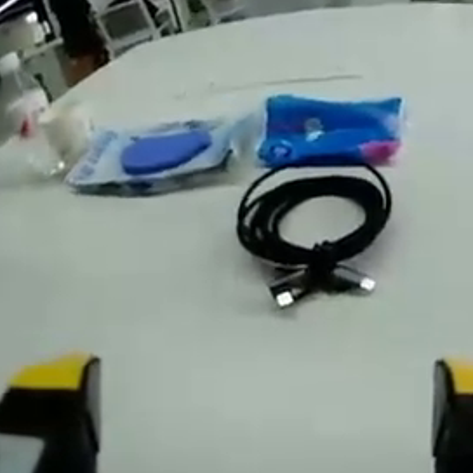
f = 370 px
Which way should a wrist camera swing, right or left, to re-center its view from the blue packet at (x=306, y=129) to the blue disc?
left

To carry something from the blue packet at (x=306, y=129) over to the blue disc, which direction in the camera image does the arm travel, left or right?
left

